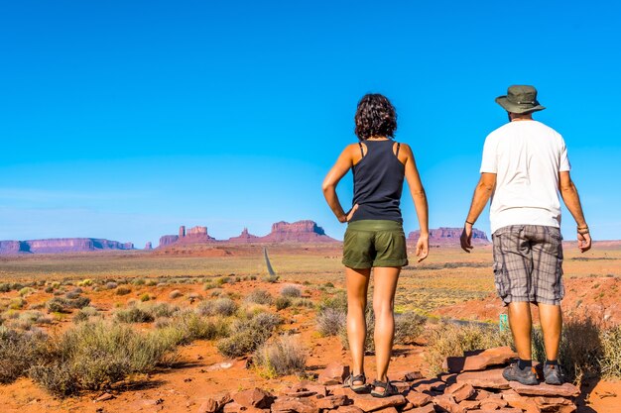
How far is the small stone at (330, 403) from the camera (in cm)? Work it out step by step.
Endpoints: (315, 404), (349, 399)
True size ≈ 27.3 cm
Size in the image = sqrt((349 - 315)^2 + (404 - 399)^2) = 34 px
Focal length ≈ 560 px
Distance = focal length * true size / size in the image = 560 * 27.3 / 34 = 449.6 cm
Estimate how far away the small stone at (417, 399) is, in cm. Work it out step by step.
Endpoints: (406, 396), (430, 402)
True size ≈ 20.1 cm
Size in the image = sqrt((430 - 406)^2 + (402 - 396)^2) = 25 px
Distance = focal length * true size / size in the image = 560 * 20.1 / 25 = 450.2 cm
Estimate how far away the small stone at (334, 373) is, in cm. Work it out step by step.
Endpoints: (318, 376), (350, 372)
True size ≈ 32.2 cm
Size in the image = sqrt((350 - 318)^2 + (376 - 372)^2) = 32 px
Distance = focal length * true size / size in the image = 560 * 32.2 / 32 = 563.5 cm
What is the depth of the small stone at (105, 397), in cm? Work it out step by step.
Endpoints: (96, 399), (114, 395)
True size ≈ 21.8 cm
Size in the image = sqrt((114 - 96)^2 + (399 - 395)^2) = 18 px
Distance = focal length * true size / size in the image = 560 * 21.8 / 18 = 678.2 cm
